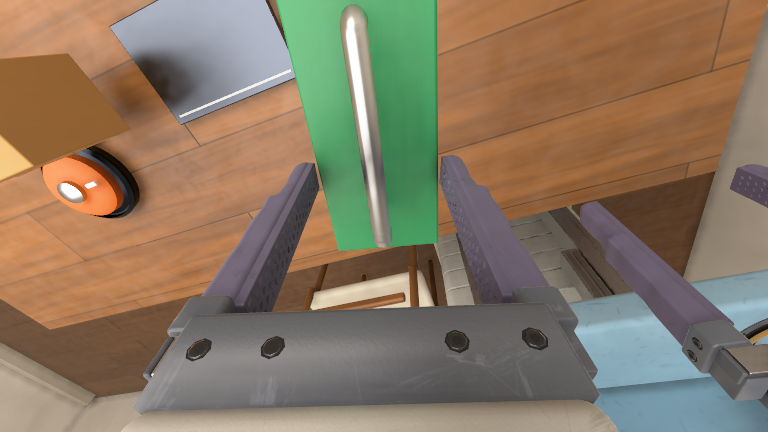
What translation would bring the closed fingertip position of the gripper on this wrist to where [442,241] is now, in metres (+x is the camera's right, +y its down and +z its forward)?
(0.238, 0.128, 0.970)

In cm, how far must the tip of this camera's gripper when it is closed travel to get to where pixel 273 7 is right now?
34.9

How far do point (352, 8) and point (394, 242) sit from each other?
0.132m

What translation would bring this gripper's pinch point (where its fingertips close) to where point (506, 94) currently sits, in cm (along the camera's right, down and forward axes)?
(18.2, -15.2, 24.8)

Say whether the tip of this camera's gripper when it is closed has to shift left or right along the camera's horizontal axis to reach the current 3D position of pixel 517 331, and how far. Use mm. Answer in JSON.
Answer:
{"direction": "right", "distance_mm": 30}

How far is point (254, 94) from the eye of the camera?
42.1 cm

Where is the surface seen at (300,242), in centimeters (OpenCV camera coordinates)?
(-17.4, 5.5, 59.0)

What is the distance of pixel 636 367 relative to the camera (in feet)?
1.346

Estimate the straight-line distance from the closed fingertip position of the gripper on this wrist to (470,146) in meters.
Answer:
0.338

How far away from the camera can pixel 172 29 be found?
1.246ft

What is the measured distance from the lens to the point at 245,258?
95 millimetres

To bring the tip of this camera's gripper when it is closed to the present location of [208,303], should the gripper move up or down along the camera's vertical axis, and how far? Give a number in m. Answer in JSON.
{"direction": "down", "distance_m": 0.049}

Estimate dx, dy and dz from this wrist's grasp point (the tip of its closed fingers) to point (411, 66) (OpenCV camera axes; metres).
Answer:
(0.016, -0.046, -0.030)

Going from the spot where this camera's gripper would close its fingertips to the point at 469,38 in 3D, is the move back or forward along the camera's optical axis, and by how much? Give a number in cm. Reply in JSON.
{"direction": "forward", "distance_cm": 21.2}

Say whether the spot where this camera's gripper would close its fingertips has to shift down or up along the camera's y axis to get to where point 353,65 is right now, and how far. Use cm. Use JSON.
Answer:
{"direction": "up", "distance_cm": 2.9}

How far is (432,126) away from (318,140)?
6.2 cm

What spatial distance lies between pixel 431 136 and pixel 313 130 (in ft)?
0.209

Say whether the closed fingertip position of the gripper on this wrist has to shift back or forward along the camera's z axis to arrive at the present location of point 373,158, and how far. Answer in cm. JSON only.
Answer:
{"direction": "back", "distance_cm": 4.4}

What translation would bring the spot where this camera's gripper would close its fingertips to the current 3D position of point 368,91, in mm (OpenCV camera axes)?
(-3, -22, -58)

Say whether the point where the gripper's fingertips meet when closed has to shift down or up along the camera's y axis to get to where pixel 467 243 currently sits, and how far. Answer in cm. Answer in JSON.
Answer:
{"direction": "down", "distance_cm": 3.6}
